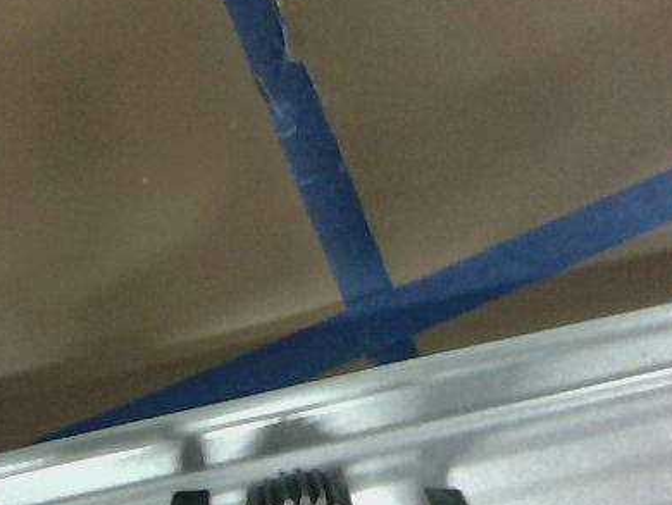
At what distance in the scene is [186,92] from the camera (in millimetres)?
148

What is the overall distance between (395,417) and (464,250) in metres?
0.04

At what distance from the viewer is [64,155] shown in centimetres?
14.6

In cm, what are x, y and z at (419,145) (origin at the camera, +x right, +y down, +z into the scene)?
(1.6, -2.0, 15.5)

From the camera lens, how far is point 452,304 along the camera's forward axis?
160mm

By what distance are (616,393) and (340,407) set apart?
0.181 feet

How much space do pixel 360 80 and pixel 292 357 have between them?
55 millimetres

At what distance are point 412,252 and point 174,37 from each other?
6.1cm

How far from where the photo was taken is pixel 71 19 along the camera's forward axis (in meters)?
0.14

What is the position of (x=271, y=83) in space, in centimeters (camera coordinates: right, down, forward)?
(-1.2, -3.2, 15.0)

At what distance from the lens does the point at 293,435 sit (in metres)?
0.15

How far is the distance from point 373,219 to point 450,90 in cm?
2.8

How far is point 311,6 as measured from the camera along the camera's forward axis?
5.88 inches

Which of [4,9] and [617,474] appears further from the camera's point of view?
[617,474]

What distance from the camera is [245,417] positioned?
0.480 feet

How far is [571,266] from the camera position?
162mm

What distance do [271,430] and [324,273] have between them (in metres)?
0.03

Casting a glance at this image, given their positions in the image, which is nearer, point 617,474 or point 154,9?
point 154,9

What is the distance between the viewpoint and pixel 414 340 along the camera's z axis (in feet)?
0.52

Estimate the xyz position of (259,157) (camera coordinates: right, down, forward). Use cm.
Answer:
(-1.5, -1.8, 15.1)
